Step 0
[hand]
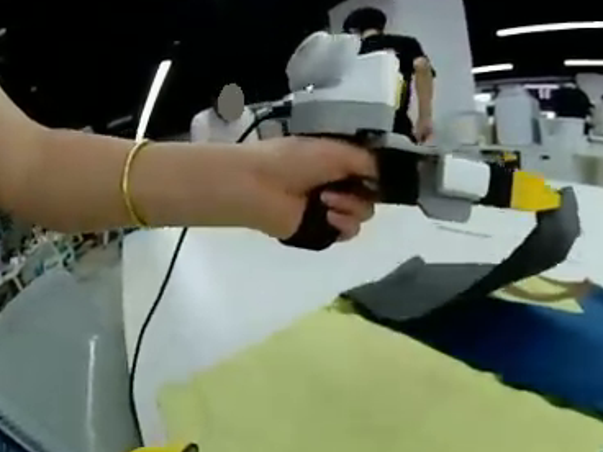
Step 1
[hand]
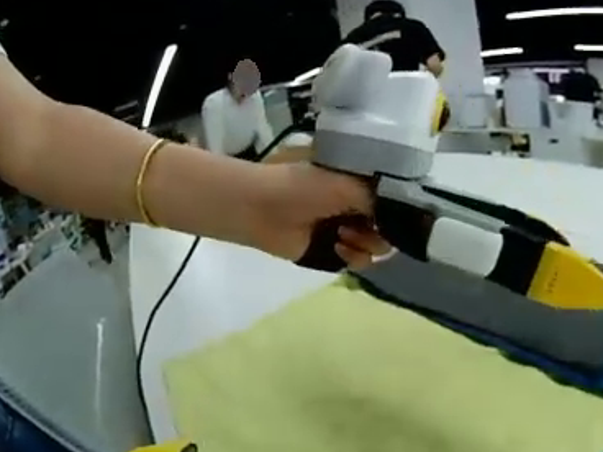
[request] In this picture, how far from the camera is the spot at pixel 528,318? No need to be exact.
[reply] 25 centimeters
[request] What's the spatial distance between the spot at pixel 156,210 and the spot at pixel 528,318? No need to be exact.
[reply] 31 centimeters
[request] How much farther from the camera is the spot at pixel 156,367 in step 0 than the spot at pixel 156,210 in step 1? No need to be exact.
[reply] 16 centimeters
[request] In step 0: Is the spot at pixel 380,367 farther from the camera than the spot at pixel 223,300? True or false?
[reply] false
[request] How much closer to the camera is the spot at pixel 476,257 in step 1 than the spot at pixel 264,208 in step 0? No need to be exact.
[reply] 8 centimeters
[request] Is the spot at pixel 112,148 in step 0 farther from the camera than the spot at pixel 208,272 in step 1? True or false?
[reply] false
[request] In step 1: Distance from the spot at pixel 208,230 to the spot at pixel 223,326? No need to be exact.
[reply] 21 centimeters
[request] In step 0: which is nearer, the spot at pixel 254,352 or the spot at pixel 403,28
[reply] the spot at pixel 254,352
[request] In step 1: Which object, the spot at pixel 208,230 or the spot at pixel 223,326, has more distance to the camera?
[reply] the spot at pixel 223,326
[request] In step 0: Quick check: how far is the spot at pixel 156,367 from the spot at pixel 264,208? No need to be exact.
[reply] 29 centimeters
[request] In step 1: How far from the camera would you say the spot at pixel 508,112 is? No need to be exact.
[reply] 221 centimeters
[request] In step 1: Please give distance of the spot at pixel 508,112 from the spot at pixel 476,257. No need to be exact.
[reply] 269 centimeters
